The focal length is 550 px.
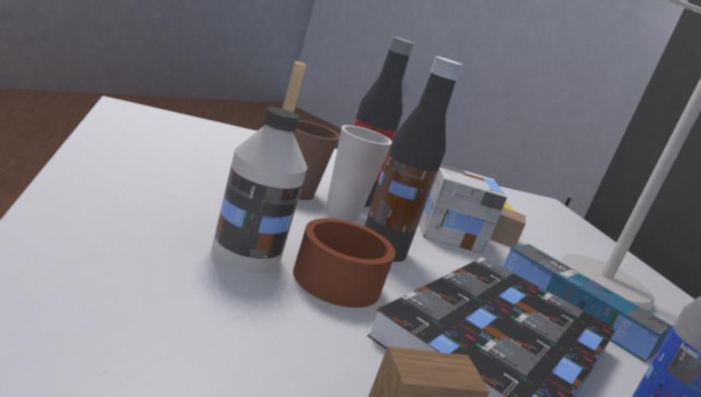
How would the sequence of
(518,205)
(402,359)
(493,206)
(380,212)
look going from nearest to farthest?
(402,359) → (380,212) → (493,206) → (518,205)

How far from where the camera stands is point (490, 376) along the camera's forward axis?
42.8cm

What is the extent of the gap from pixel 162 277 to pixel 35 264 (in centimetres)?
9.7

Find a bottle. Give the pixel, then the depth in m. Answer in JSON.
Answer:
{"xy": [413, 162], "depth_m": 0.596}

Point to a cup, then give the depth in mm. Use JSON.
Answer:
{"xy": [355, 171], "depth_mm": 683}

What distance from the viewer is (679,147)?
27.49 inches

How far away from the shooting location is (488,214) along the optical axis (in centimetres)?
72.7

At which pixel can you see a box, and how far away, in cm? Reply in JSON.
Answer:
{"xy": [462, 209], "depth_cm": 72.4}

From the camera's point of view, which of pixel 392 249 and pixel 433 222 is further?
pixel 433 222

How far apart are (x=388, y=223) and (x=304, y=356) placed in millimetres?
228

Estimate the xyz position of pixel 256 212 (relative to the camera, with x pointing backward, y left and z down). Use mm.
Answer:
(-501, 85, 13)

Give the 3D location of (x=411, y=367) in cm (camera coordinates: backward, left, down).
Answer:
(-36.3, -4.0, 11.1)

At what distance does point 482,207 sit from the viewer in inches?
28.46

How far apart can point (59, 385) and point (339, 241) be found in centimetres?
30.6

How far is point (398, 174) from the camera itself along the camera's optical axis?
0.604m

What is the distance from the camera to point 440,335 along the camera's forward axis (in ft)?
1.520

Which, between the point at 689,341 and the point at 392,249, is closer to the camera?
the point at 689,341

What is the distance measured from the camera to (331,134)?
2.452ft

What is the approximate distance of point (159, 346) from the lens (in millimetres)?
391

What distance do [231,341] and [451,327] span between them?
0.189 m
